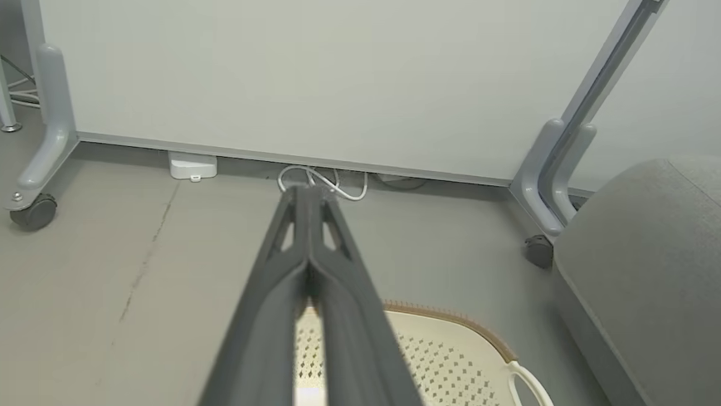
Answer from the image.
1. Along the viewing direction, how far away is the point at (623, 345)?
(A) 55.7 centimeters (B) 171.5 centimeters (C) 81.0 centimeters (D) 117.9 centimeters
(A)
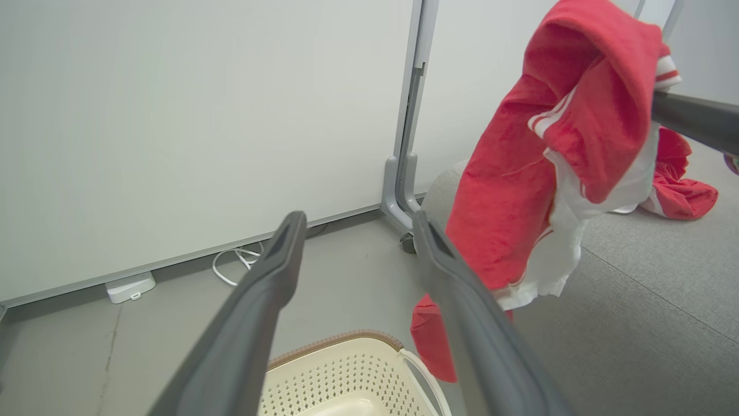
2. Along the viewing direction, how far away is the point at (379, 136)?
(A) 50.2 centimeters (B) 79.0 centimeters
(B)
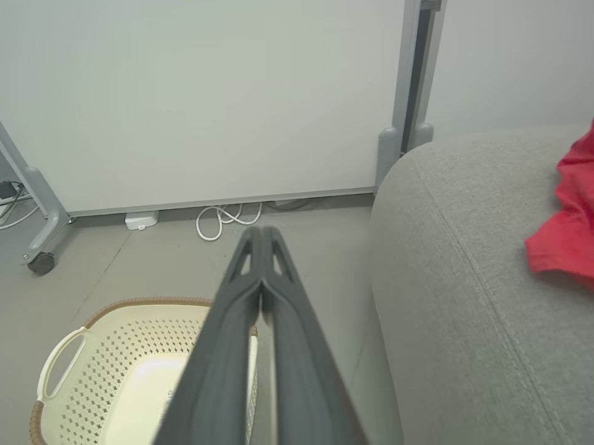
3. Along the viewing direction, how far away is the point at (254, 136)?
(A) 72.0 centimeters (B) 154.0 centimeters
(A)
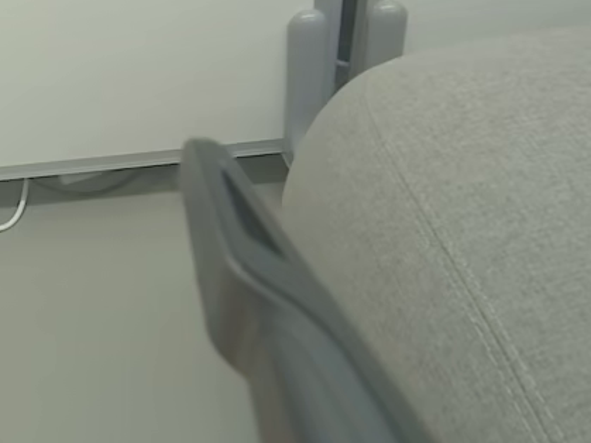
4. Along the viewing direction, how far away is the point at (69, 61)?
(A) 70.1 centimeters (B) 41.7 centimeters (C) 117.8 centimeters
(A)
